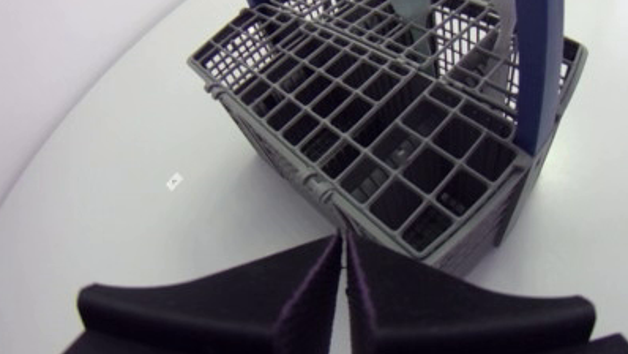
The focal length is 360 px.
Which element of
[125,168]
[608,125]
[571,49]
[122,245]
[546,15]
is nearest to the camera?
[546,15]

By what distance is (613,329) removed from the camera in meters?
0.16

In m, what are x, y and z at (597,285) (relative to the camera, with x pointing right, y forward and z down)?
(0.188, 0.179, 0.080)

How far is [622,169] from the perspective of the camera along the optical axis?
207mm

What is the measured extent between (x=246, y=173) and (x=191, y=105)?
145mm

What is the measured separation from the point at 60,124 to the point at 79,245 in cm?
30.8

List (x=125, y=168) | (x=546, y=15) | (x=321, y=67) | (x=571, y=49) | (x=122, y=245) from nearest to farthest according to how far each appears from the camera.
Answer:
(x=546, y=15)
(x=571, y=49)
(x=321, y=67)
(x=122, y=245)
(x=125, y=168)

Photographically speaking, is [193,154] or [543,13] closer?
[543,13]

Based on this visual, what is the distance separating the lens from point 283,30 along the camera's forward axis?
0.22 meters

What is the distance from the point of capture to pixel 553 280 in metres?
0.19

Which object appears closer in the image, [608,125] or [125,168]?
[608,125]

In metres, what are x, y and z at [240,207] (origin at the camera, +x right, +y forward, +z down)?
(-0.064, 0.308, 0.027)

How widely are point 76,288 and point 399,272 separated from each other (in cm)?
39.6

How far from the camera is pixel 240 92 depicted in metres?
0.20

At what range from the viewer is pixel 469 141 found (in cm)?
14.9

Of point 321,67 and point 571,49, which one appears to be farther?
point 321,67

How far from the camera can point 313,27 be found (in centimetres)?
21.1

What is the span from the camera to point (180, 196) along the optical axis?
1.109 feet

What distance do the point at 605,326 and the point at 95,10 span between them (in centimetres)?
77.8

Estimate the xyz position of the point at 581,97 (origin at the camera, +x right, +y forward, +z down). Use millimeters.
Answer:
(240, 251, -68)

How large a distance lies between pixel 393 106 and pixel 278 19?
0.375ft

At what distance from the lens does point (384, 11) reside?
0.658ft

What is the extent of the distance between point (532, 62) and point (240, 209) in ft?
0.85
